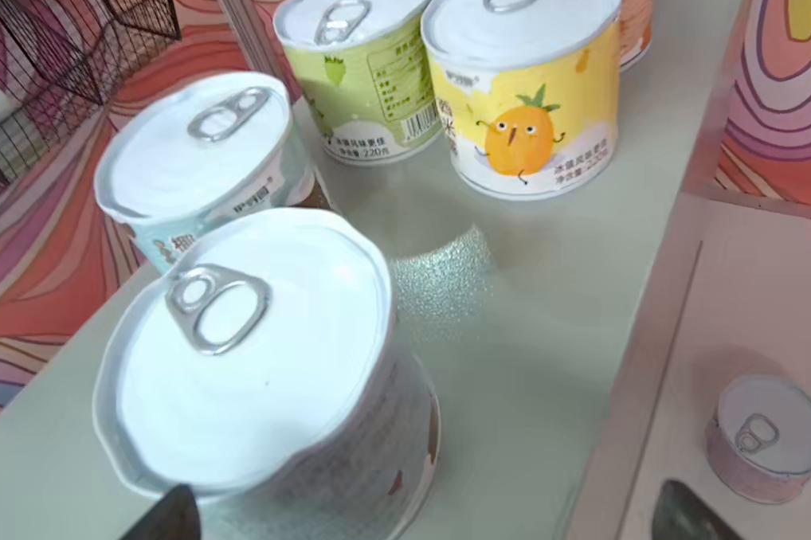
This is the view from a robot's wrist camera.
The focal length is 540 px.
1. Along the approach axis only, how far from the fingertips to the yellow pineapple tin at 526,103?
12.4 centimetres.
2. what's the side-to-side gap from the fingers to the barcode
Right: 0.3 centimetres.
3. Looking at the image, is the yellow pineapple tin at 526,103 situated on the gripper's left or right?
Right.
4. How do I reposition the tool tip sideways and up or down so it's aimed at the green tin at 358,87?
Left: 2.3 centimetres / up: 2.6 centimetres.
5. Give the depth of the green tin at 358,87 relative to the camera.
23.2 centimetres.
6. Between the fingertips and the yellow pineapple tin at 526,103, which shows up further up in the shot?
The yellow pineapple tin at 526,103.
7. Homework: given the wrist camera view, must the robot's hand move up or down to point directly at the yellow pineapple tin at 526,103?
Up.
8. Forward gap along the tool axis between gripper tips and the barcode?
18.1 centimetres.
